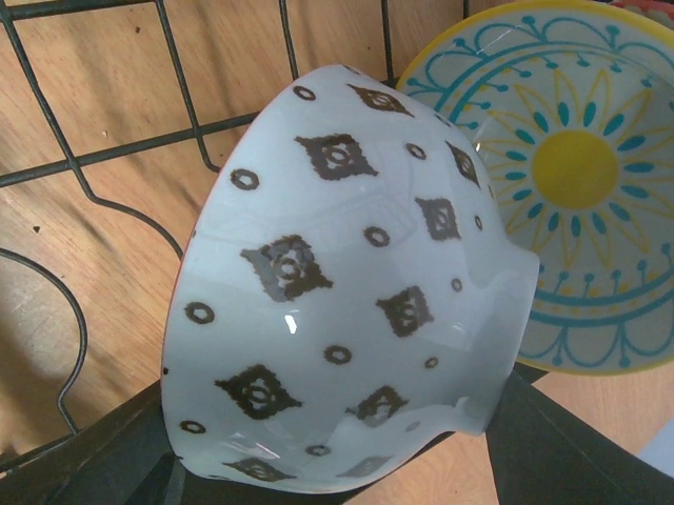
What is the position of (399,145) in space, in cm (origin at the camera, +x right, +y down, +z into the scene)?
(1.3, -2.0, 8.0)

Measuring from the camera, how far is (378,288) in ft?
0.23

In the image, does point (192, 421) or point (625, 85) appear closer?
point (192, 421)

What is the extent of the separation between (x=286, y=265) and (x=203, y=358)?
2.2cm

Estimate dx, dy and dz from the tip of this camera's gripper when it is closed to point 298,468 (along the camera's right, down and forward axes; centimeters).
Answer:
(-0.8, 0.9, -1.5)

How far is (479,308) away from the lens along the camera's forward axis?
8.2 centimetres

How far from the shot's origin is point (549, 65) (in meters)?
0.14

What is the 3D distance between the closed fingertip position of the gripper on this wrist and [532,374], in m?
0.12

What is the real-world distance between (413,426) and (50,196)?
0.13 meters

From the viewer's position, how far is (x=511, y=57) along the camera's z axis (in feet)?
0.44

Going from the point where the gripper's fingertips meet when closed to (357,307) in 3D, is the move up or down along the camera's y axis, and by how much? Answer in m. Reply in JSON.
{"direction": "up", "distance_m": 0.024}

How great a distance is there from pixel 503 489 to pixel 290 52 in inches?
5.02

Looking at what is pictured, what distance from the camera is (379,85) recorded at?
0.317 feet

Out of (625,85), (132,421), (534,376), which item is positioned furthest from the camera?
(534,376)

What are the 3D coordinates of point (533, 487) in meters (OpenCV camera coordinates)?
(0.035, 0.042, 0.073)

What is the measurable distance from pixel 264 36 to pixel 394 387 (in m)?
0.13

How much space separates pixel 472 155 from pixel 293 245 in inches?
1.96

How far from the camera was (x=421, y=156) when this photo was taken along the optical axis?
0.08 m

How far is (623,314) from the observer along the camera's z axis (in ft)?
0.45

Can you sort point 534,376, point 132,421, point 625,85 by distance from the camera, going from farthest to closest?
point 534,376, point 625,85, point 132,421

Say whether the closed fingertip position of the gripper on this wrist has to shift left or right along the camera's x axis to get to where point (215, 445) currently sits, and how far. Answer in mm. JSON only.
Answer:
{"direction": "left", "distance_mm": 23}

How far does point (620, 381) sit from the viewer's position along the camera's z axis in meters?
0.39

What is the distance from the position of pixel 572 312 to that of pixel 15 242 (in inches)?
7.81

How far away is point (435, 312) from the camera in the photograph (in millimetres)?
75

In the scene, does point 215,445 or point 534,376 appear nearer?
point 215,445

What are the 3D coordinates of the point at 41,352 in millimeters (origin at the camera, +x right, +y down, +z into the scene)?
(-108, 38, 151)
